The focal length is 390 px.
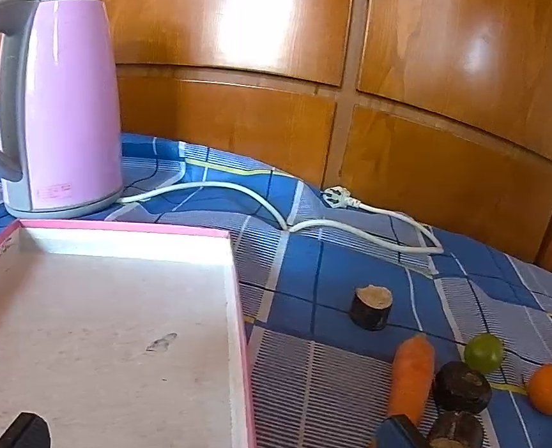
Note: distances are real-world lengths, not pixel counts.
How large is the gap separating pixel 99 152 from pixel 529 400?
1.522 feet

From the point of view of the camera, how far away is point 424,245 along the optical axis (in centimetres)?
46.4

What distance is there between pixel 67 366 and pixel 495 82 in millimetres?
608

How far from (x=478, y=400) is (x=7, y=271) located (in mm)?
354

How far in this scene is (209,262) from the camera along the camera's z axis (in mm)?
313

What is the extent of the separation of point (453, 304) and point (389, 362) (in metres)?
0.142

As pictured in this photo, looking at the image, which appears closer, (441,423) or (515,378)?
(441,423)

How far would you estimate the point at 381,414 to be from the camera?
0.210m

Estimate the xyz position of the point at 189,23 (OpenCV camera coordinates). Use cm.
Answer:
(-10.8, -29.0, 49.9)

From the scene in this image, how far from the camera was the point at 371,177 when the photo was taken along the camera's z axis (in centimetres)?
55.8

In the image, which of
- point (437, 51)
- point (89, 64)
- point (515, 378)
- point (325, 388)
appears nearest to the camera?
point (325, 388)

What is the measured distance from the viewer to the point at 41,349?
0.194 m

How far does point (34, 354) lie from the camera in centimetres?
18.8

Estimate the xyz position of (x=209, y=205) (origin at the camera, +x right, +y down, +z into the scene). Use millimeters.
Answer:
(-75, -22, 441)

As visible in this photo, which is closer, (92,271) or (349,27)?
(92,271)

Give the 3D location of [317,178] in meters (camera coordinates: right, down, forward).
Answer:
(0.060, -0.067, 0.567)

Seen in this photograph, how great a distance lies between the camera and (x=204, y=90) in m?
0.533

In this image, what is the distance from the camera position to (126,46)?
0.513 m

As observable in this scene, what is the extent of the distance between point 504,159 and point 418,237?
0.692 ft

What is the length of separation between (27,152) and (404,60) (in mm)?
475

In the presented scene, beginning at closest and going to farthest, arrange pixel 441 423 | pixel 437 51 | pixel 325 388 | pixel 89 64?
1. pixel 441 423
2. pixel 325 388
3. pixel 89 64
4. pixel 437 51

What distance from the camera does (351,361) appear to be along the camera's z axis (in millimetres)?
253

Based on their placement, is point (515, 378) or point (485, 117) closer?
point (515, 378)
